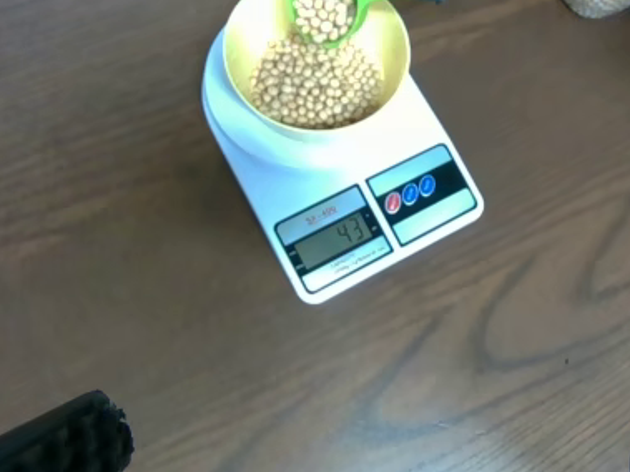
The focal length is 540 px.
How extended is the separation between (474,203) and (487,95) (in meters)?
0.103

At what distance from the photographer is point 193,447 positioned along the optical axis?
14.22 inches

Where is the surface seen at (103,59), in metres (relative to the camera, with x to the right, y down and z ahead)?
(-0.161, -0.137, 0.442)

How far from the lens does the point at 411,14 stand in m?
0.450

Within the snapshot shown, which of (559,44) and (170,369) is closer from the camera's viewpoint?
(170,369)

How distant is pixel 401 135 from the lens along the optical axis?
1.293ft

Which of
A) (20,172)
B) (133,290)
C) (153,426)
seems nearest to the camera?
(153,426)

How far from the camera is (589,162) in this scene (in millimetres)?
409

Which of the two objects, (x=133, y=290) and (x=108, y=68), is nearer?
(x=133, y=290)

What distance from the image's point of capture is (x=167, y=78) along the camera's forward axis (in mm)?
436

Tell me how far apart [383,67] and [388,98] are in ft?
0.141

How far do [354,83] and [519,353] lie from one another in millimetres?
224

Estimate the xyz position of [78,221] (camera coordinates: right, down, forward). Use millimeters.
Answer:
(-164, -10, 405)

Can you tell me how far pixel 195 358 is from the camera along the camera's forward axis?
1.236ft

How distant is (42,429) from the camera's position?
3.29 inches

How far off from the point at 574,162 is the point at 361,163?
17.4 cm

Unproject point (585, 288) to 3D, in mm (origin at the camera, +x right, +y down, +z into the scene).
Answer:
(203, 39, 381)

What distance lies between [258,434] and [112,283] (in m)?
0.144

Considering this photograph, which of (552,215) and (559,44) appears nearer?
(552,215)

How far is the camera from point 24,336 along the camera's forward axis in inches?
15.12

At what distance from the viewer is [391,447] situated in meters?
0.356

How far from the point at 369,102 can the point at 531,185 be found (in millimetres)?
144

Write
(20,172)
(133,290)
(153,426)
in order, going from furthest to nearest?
(20,172) → (133,290) → (153,426)
